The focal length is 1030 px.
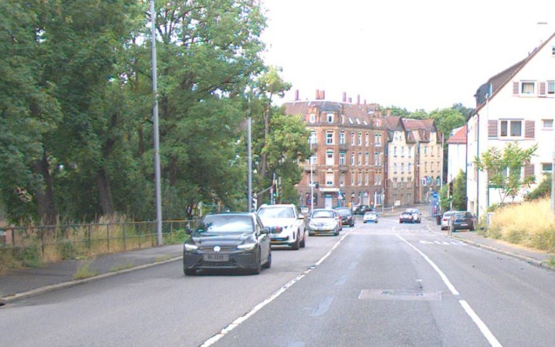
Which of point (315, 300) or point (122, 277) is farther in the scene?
point (122, 277)

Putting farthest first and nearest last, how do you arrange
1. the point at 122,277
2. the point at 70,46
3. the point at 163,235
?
the point at 163,235 → the point at 70,46 → the point at 122,277

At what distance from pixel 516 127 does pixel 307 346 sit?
63.0m

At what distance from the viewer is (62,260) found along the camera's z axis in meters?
28.3

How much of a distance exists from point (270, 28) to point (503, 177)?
61.0ft

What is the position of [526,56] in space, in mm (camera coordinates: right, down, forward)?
(18094, -8152, 73564)

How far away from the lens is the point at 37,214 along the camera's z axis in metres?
32.4

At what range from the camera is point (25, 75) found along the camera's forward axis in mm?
24999

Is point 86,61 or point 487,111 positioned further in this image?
point 487,111

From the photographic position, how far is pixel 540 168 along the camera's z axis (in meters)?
71.5

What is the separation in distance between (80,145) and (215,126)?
71.1 ft

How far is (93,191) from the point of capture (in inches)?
1563

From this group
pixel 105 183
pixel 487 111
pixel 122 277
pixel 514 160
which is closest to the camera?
pixel 122 277

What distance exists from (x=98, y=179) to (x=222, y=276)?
1671 centimetres

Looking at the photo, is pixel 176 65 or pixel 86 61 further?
pixel 176 65

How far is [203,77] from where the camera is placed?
168ft

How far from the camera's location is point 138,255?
107ft

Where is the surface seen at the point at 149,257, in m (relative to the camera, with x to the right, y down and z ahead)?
(-3.84, 2.44, 32.00)

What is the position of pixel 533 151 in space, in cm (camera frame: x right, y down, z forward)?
(1812, -156, 7154)

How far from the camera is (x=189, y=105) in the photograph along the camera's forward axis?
54.0 meters

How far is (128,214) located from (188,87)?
16.6 m

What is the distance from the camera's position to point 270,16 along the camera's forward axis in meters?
54.5

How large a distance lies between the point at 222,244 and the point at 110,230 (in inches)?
382
